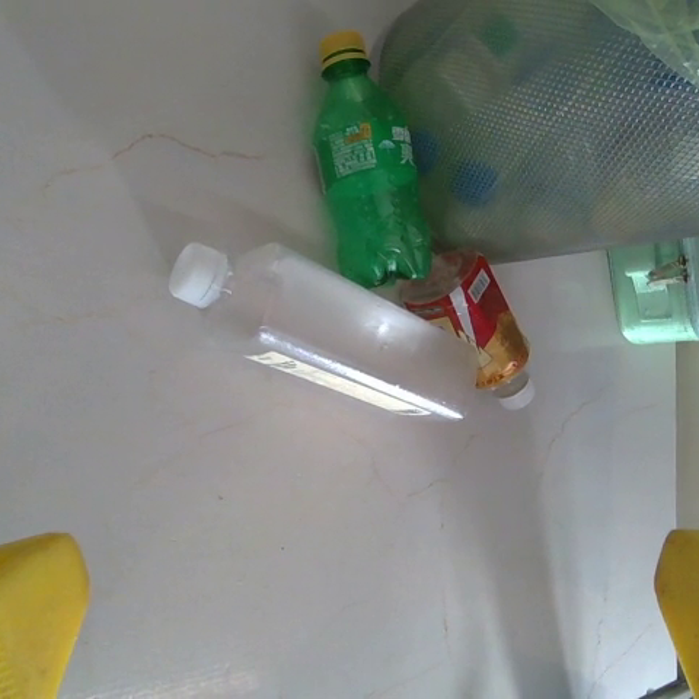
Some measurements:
Would a sideways shift to the camera's right take the gripper away from or toward the red-labelled bottle at pixel (484, 312)?
toward

A tight bounding box around the red-labelled bottle at pixel (484, 312) must grow to also include the green bottle at pixel (367, 191). Which side edge has to be pushed outward, the left or right one?
left

